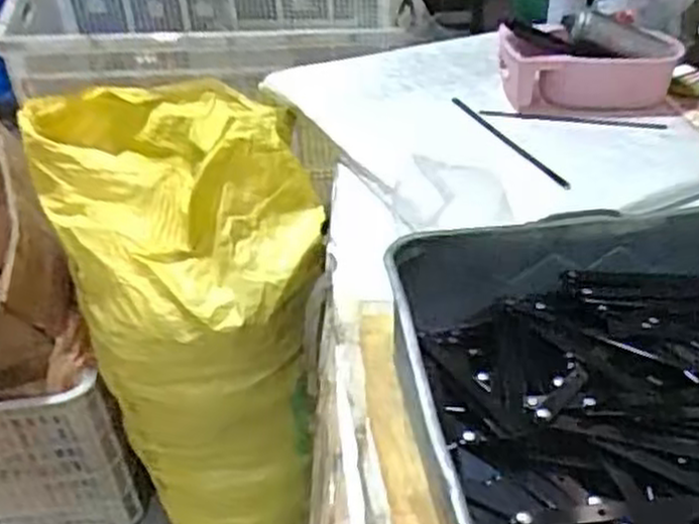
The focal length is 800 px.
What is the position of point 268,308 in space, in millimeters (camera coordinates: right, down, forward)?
(-112, 74, 1241)

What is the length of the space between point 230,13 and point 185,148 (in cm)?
122.4

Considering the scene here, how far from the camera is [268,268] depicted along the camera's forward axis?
4.027 feet

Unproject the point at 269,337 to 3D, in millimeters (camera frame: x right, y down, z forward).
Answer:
(-115, 120, 1277)

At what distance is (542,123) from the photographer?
1.192m

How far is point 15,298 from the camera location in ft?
4.617

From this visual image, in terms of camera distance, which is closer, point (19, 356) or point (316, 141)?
point (316, 141)

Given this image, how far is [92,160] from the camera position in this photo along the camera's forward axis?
1.245 meters

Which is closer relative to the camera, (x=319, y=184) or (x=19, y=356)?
(x=319, y=184)

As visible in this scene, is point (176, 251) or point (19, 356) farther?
point (19, 356)

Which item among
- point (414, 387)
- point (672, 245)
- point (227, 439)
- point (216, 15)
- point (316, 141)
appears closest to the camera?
point (414, 387)

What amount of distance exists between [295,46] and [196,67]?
0.807 feet

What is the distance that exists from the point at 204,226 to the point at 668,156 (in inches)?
28.39

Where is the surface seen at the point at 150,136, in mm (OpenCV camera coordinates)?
(-322, -208, 1481)

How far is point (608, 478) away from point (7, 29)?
1.921 meters

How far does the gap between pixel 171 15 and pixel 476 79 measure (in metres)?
1.521

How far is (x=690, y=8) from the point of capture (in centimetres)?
143.5

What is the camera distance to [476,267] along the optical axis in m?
0.746

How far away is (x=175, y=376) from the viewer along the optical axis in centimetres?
126.3

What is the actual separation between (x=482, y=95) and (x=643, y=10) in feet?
1.181

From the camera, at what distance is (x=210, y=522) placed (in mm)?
1478

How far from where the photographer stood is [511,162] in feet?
3.797

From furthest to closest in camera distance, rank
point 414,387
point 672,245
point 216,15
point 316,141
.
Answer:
point 216,15
point 316,141
point 672,245
point 414,387
